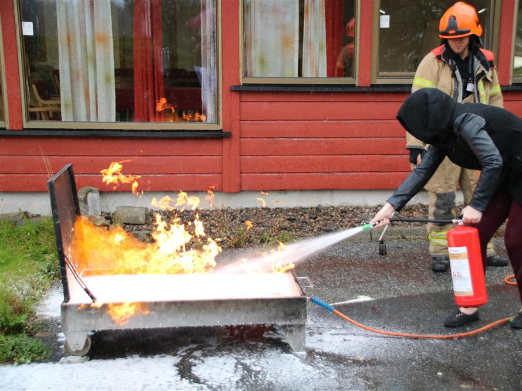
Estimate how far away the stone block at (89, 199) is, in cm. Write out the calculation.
Edge pixels: (88, 186), (88, 216)
True size ≈ 37.5 cm
Size in the image = 216 - 186 = 30 px
Focal length ≈ 550 px
Depth = focal length × true size / size in the image = 550 × 37.5 / 30 = 687.5 cm
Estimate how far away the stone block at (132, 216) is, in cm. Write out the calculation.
Edge pixels: (116, 214), (147, 216)
True size ≈ 38.0 cm
Size in the image = √((147 - 116)² + (216 - 214)²) = 31 px
Depth = focal length × true size / size in the image = 550 × 38.0 / 31 = 674.2 cm
